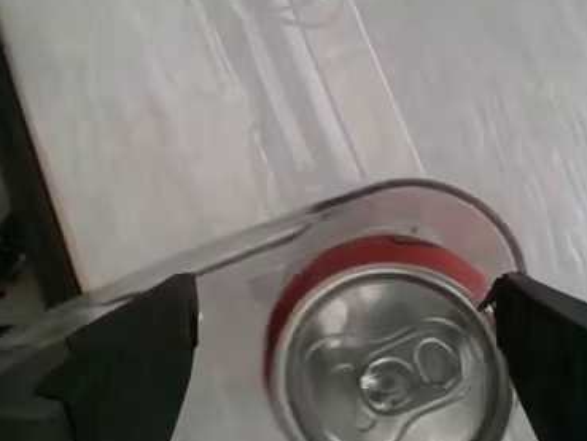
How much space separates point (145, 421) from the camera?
80 mm

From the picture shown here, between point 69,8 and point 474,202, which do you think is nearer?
point 474,202

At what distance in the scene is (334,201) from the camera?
257 millimetres

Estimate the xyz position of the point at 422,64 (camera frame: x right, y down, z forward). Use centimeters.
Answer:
(6.3, -7.6, 24.9)

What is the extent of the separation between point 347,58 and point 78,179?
0.16 meters

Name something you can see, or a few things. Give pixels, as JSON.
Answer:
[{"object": "clear bin", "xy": [237, 300]}, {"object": "red can", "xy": [393, 347]}]

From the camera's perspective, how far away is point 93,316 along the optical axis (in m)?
0.28

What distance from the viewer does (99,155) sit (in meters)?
0.28

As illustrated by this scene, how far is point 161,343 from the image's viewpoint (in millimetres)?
85

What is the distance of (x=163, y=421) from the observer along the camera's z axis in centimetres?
8.8

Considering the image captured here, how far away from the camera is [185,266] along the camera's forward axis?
27.3 centimetres

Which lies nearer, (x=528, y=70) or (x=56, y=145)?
(x=528, y=70)

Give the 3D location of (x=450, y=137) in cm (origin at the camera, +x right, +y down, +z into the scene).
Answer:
(7.6, -4.0, 24.7)

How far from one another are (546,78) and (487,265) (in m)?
0.09

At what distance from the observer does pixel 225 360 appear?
267 mm

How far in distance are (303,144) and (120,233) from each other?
0.360 feet

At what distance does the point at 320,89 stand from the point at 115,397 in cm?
21.1

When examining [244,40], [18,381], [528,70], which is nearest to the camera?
[18,381]
